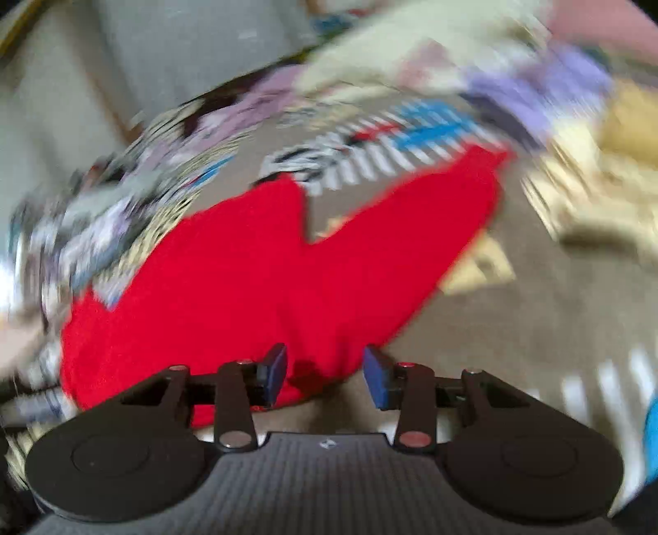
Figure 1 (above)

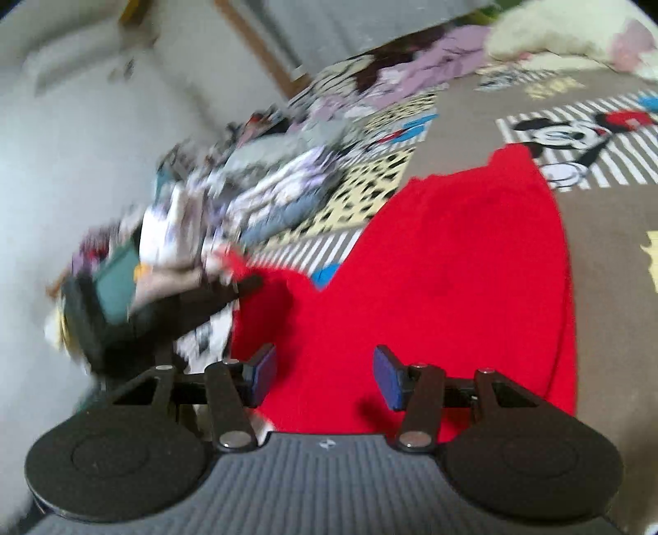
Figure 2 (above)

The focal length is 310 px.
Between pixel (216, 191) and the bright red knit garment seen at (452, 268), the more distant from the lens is pixel (216, 191).
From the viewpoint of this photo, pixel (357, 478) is 1.8 in away.
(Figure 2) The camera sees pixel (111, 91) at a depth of 59.0 in.
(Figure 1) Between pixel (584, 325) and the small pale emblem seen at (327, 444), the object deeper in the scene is pixel (584, 325).
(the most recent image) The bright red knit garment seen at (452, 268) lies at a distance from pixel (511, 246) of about 2.1 in.
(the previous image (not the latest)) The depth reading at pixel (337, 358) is 6.8 in.
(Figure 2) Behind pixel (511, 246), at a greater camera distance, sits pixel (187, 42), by 55.5 in.
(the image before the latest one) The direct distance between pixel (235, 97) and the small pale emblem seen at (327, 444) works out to 72.5 in.
